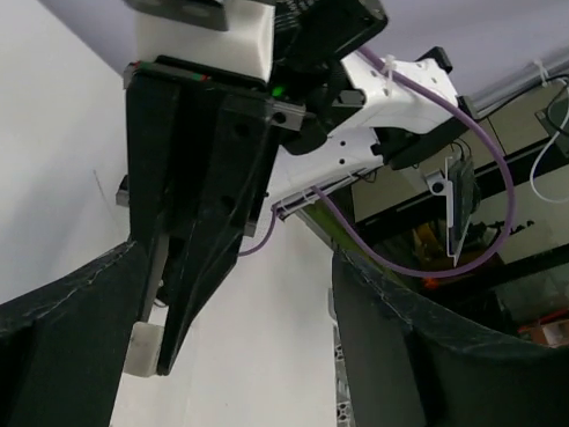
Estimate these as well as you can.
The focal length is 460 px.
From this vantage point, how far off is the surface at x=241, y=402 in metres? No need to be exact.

0.67 m.

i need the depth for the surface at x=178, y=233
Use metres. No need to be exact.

0.23 m.

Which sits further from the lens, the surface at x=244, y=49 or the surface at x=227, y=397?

The surface at x=227, y=397.

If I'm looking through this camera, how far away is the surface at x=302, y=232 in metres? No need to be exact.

1.06 m.

